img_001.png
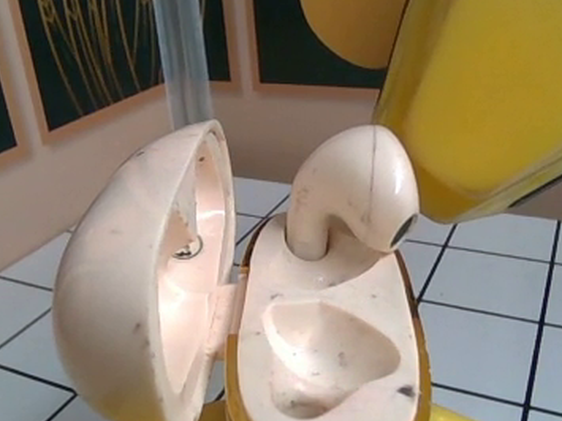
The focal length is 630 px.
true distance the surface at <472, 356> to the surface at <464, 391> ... 40 mm
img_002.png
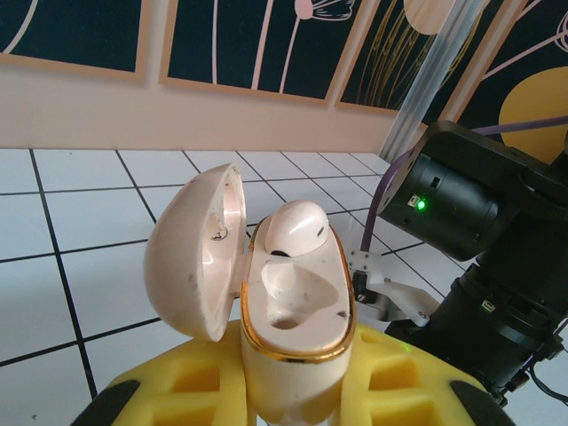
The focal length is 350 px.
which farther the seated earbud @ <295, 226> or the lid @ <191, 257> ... the seated earbud
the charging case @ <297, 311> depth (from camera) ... 70 mm
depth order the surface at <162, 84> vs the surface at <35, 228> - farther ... the surface at <162, 84>
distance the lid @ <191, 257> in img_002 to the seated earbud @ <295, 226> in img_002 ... 31 mm
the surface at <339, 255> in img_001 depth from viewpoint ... 86 mm
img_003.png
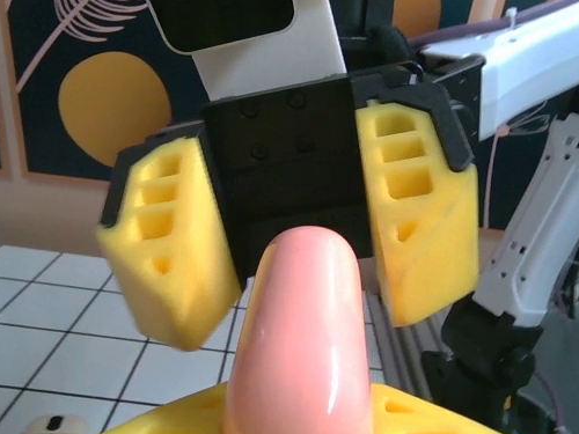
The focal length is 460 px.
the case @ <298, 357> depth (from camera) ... 61 mm
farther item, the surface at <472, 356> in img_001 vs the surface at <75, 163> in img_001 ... the surface at <75, 163> in img_001
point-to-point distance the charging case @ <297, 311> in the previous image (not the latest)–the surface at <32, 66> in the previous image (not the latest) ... 466 mm
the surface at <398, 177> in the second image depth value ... 219 mm
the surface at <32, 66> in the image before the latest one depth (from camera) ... 389 mm
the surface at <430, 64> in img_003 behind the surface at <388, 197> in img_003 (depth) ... 180 mm
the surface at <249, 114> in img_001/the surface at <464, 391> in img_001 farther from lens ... the surface at <249, 114> in img_001
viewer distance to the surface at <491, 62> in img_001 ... 79 mm
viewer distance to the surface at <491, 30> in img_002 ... 698 mm
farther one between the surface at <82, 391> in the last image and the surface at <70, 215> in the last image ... the surface at <70, 215> in the last image
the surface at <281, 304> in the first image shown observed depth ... 77 mm
